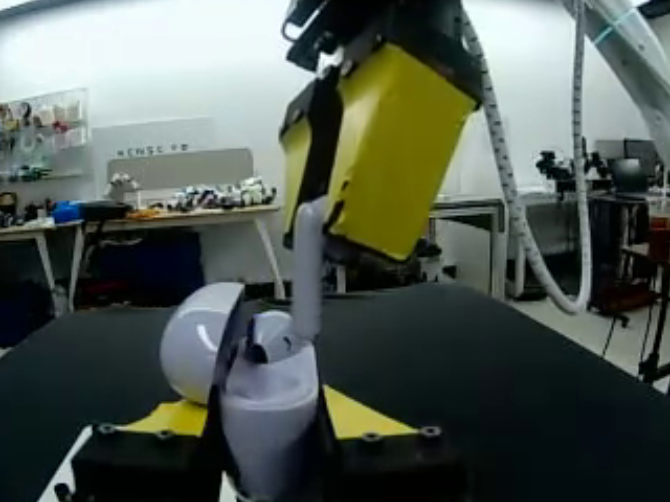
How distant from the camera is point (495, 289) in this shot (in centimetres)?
270.1

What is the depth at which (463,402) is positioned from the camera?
368 mm

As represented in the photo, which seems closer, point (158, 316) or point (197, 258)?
point (158, 316)

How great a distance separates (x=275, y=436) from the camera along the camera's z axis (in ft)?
0.312

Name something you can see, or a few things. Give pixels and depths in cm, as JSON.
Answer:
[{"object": "case", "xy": [266, 421], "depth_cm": 9.4}, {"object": "white earbud", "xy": [310, 293], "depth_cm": 9.7}]

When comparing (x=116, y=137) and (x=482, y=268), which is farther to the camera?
(x=482, y=268)

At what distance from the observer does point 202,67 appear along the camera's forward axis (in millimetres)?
2851

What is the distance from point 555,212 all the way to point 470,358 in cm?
335.5

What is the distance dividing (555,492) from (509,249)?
310.7 centimetres

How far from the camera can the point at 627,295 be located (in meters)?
2.443

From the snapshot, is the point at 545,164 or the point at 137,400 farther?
the point at 545,164

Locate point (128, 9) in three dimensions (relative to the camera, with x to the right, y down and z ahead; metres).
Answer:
(-1.510, -1.828, 2.702)

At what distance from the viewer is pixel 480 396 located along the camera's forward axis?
37.6 cm

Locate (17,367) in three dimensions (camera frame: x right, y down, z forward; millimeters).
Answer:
(-376, 149, 420)

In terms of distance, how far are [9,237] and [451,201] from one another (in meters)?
2.706

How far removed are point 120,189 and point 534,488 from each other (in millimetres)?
3051

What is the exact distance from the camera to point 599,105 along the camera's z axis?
328.1 cm

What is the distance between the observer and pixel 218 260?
9.876 feet
